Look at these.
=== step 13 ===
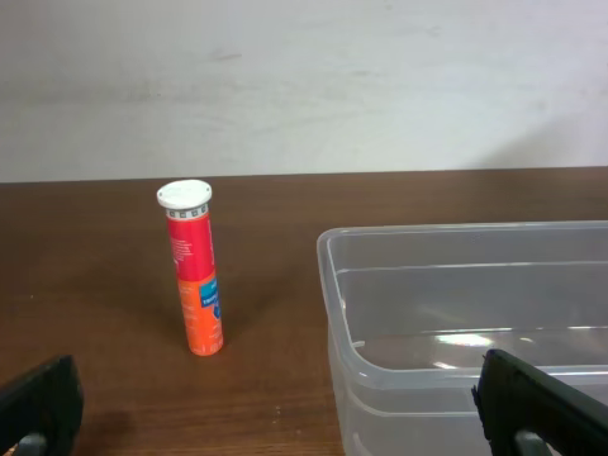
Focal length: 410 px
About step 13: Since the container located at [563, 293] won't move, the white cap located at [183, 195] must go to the right in the image to meet it.
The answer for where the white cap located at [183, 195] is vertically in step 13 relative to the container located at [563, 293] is up.
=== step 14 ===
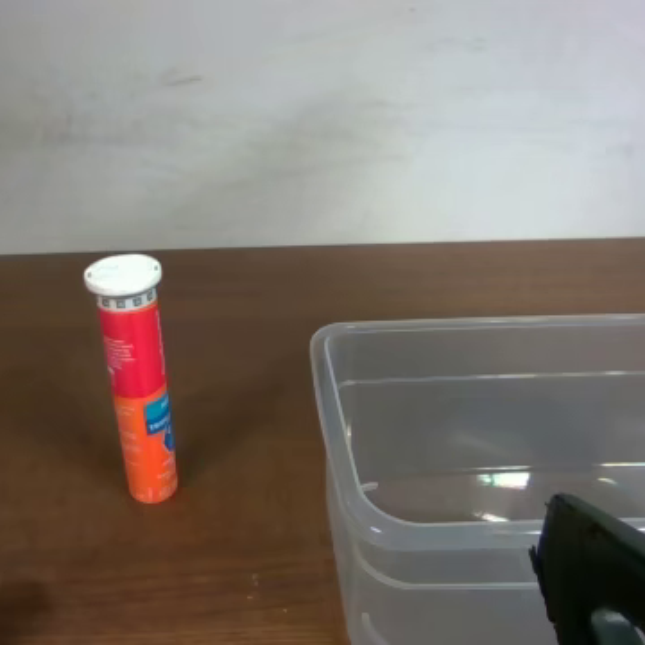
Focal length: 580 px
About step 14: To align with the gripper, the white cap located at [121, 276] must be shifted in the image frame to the right.
